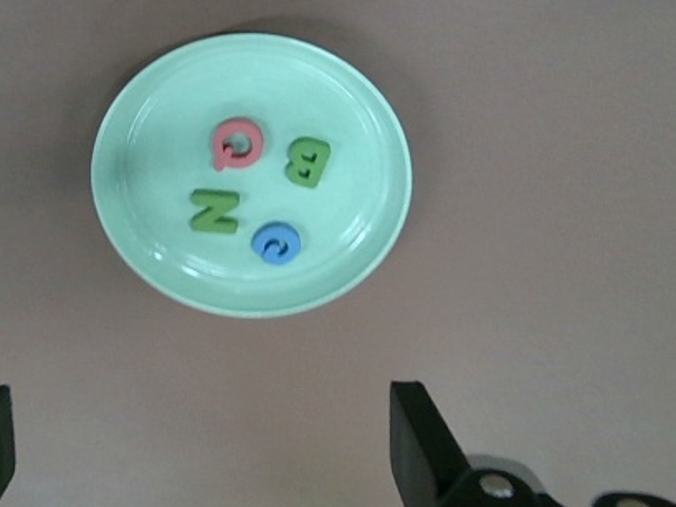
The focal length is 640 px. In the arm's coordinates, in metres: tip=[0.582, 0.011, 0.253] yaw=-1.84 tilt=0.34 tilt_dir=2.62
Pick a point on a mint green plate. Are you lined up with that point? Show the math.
Mint green plate: pixel (275, 81)
Going straight down, the gripper lands at: (255, 82)
Gap right in the image ~ 0.012 m
Gap up in the image ~ 0.000 m
Image right, in the arm's axes = (cos(yaw), sin(yaw)) = (cos(-1.84), sin(-1.84)) = (-0.266, -0.964)
Image up, in the arm's axes = (-sin(yaw), cos(yaw)) = (0.964, -0.266)
Move = gap right * image right + gap up * image up = 0.012 * (-0.266, -0.964) + 0.000 * (0.964, -0.266) = (-0.003, -0.012) m
New position = tip + move = (0.582, 0.011) + (-0.003, -0.012) = (0.579, -0.001) m
Distance to move = sqrt((-0.003)**2 + (-0.012)**2) = 0.012 m
Lined up (within 0.02 m)? 0.012 < 0.02, so yes
